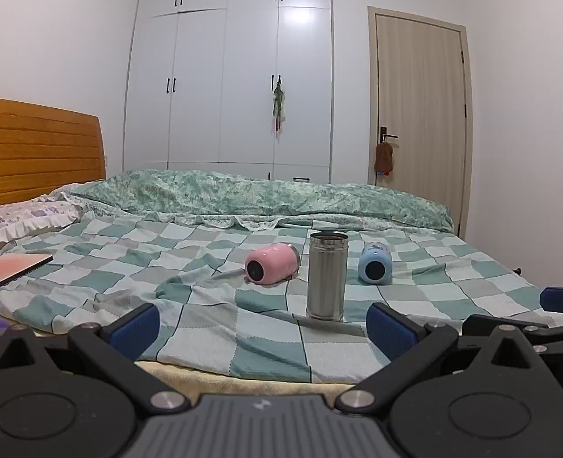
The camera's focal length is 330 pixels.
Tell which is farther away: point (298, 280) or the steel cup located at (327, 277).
Point (298, 280)
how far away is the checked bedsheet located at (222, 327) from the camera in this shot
45 cm
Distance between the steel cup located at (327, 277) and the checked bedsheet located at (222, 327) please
18 cm
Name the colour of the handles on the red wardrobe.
Black, but the wardrobe is white.
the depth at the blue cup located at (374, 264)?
71 cm
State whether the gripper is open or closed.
The gripper is open.
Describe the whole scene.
A bed with a checked green and white sheet holds an upright steel cup, with a pink cup and a blue cup lying on their sides nearby. A patterned green cover is bunched along the far side of the bed. Behind it are a tall white wardrobe and a closed wooden door, and black gripper fingers with blue pads show in the foreground.
